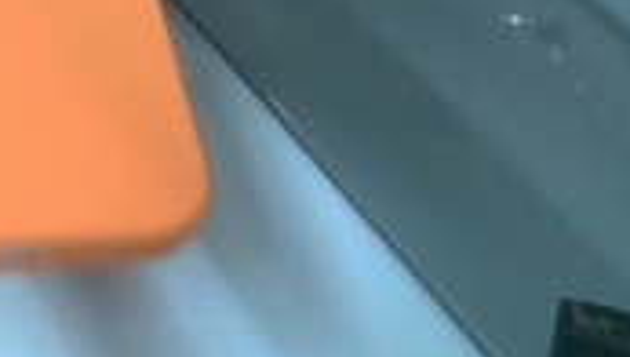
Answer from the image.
I need to know which is nearer the camera, the point at (x=438, y=9) or the point at (x=45, y=60).
(A) the point at (x=45, y=60)
(B) the point at (x=438, y=9)
Answer:
A
Not the pixel distance, the real one: how far is the point at (x=158, y=351) from the point at (x=438, y=9)?
(A) 8.1 centimetres
(B) 13.3 centimetres
Answer:
B
What's the camera depth reading for the point at (x=580, y=220)?
(A) 21.5 centimetres
(B) 43.2 centimetres
(C) 5.4 centimetres
(D) 10.7 centimetres
Answer:
A
What's the distance between the point at (x=245, y=132) and the point at (x=307, y=147)?
(A) 1.8 centimetres
(B) 3.1 centimetres
Answer:
A
Depth-wise, which is further back, the point at (x=158, y=351) or the point at (x=307, y=147)?
(A) the point at (x=158, y=351)
(B) the point at (x=307, y=147)
Answer:
B
What's the range from the camera to the point at (x=245, y=132)?
(A) 22.5 centimetres
(B) 37.9 centimetres
(C) 13.4 centimetres
Answer:
A
How far from the point at (x=580, y=220) is the point at (x=526, y=249), in centimeters?
Answer:
1.7 centimetres.
Compute the depth of the point at (x=526, y=249) in camera coordinates.
(A) 40.5 centimetres
(B) 20.9 centimetres
Answer:
B
